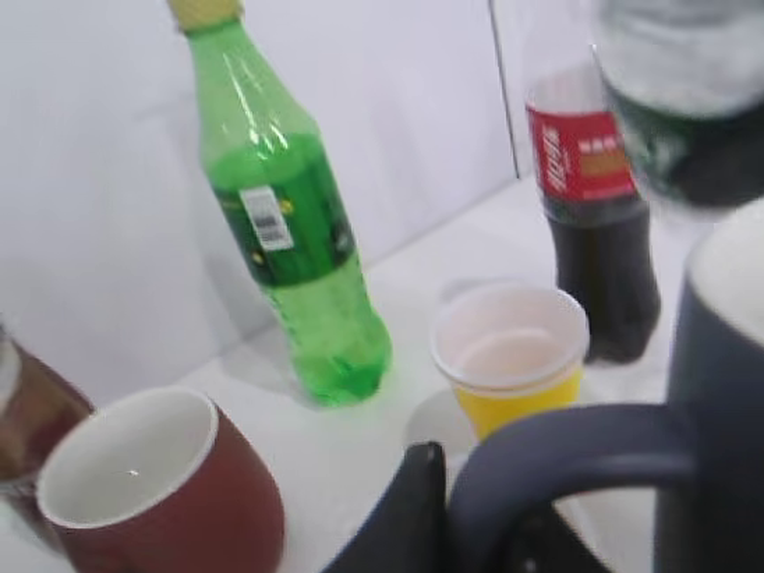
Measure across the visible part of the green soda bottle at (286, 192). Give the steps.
Physical size ≈ 5.8 cm
Edges: (223, 214), (334, 177)
Apparent size = sqrt((334 - 223)^2 + (214 - 177)^2) = 117 px
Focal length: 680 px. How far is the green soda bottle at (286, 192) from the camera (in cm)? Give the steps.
Depth = focal length * physical size / apparent size = 680 * 5.8 / 117 = 33.7 cm
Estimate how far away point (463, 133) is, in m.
0.557
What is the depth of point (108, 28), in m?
0.378
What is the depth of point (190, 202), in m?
0.439
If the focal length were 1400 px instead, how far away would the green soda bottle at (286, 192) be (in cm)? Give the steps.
Depth = focal length * physical size / apparent size = 1400 * 5.8 / 117 = 69.4 cm
